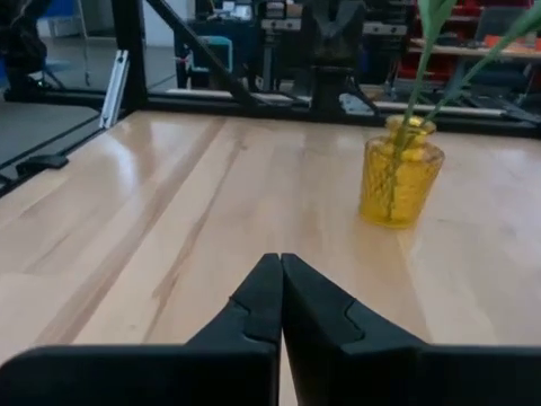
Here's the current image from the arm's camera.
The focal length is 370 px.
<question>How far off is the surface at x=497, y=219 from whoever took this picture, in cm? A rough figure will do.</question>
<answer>40 centimeters</answer>
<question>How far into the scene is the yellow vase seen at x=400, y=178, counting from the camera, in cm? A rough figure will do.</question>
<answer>35 centimeters</answer>
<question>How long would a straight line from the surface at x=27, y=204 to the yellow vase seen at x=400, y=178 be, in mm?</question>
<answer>381 millimeters</answer>
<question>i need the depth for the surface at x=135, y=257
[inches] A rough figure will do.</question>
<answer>12 inches</answer>
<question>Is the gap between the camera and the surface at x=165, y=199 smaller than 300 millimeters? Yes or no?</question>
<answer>no</answer>
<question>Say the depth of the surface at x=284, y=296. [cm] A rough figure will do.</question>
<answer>8 centimeters</answer>
